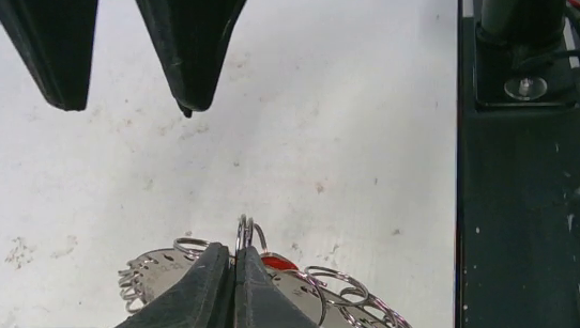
What's the range from the camera to the spot at pixel (498,325)? Use a full sentence.

Looking through the camera, the spot at pixel (498,325) is about 0.267 metres away.

From the camera, how far is the spot at pixel (97,259)? Use a full sentence.

Seen from the camera, the spot at pixel (97,259) lies at a depth of 0.356 metres.

Give the depth of the spot at pixel (371,99) relative to the camera. Use a full sentence.

Seen from the camera, the spot at pixel (371,99) lies at a depth of 0.426 metres.

